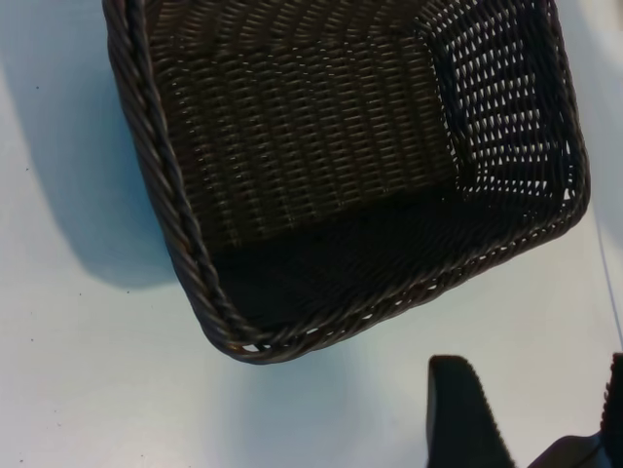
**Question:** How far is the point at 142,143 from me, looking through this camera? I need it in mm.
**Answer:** 198 millimeters

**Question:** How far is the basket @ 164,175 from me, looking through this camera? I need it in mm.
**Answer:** 200 millimeters

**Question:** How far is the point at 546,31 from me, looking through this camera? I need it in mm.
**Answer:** 337 millimeters

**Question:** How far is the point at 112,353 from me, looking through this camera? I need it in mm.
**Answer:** 289 millimeters

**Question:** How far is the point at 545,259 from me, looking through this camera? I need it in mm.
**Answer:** 516 millimeters

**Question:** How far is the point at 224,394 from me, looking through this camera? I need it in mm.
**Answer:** 326 millimeters

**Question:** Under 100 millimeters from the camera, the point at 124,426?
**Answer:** no

